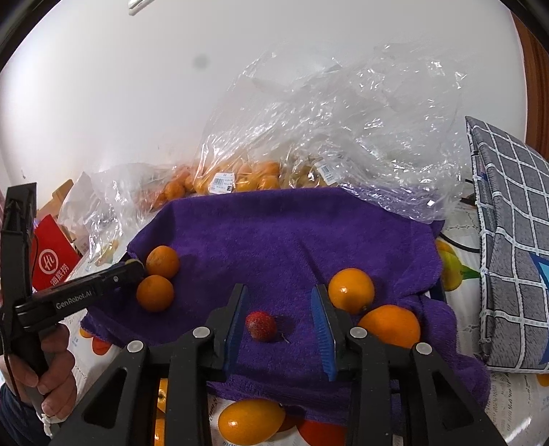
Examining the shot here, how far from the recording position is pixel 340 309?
3.57 inches

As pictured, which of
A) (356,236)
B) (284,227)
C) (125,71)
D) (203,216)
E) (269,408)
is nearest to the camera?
(269,408)

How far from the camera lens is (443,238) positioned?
185 millimetres

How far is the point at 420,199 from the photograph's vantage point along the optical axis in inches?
6.95

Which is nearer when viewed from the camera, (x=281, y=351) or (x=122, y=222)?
(x=281, y=351)

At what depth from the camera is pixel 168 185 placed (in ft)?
1.28

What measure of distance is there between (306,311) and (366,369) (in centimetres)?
10.8

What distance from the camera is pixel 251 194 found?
0.27m

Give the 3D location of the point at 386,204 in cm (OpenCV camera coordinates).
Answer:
(10.7, -1.9, 19.4)

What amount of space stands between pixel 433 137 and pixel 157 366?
10.74 inches

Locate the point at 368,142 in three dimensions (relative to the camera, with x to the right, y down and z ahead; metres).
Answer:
(0.112, -0.098, 0.238)

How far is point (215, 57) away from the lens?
0.33 metres

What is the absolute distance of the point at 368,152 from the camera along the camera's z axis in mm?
237

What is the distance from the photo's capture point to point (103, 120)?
46.4 centimetres

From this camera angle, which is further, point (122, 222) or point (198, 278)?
point (122, 222)

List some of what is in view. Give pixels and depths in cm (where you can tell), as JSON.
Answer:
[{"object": "small red fruit", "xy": [259, 323], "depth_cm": 14.2}, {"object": "purple towel", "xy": [275, 241], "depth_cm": 23.8}, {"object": "grey checked pouch", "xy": [516, 258]}]

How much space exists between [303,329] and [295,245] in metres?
0.09

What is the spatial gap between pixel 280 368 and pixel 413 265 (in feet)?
0.41
